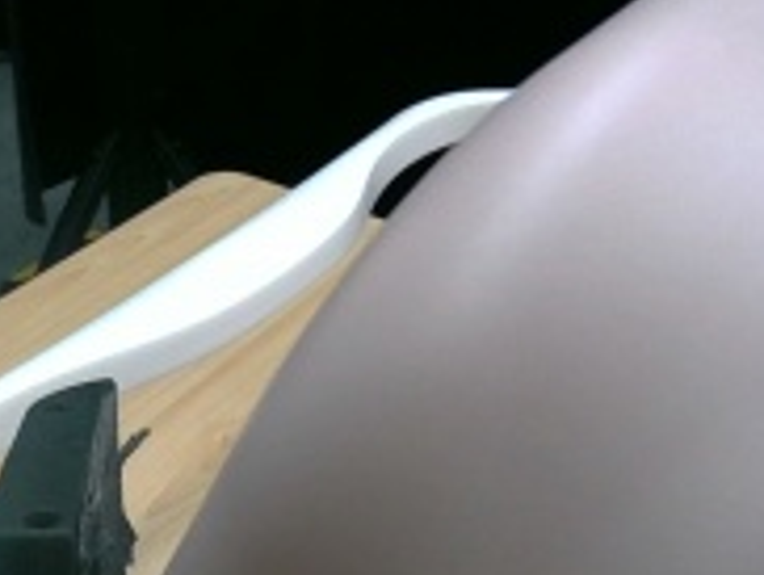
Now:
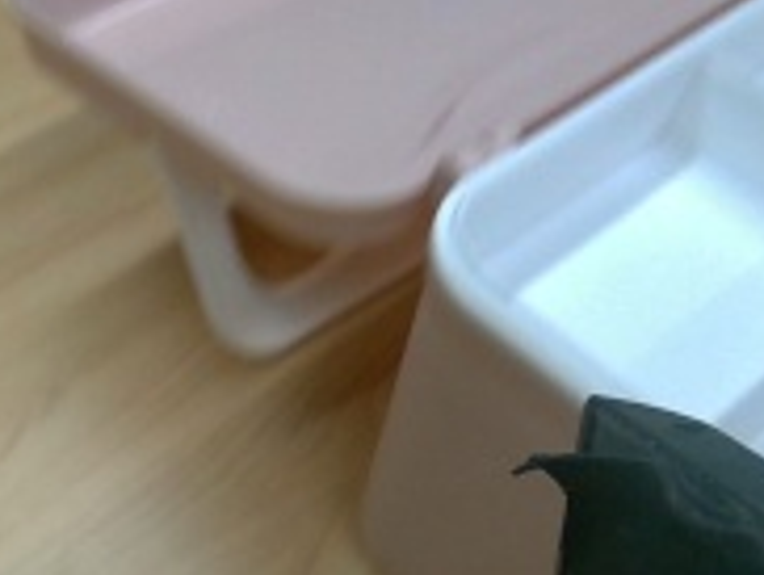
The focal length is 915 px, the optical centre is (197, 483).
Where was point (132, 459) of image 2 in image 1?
out of view
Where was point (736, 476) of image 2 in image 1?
on the gripper
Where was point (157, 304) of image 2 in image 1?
out of view
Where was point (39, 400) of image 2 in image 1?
out of view
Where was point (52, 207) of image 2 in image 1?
out of view
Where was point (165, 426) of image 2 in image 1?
out of view
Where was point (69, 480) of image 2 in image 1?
out of view
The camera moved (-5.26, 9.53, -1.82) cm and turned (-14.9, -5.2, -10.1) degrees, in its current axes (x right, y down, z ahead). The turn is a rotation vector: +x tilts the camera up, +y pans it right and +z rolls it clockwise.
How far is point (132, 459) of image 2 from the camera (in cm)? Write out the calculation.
Same point in image 1: out of view, so can't triangulate
Estimated depth ≈ 31.0 cm
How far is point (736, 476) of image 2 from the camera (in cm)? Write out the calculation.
Same point in image 1: it moves with the camera, so can't triangulate
Estimated depth ≈ 8.4 cm
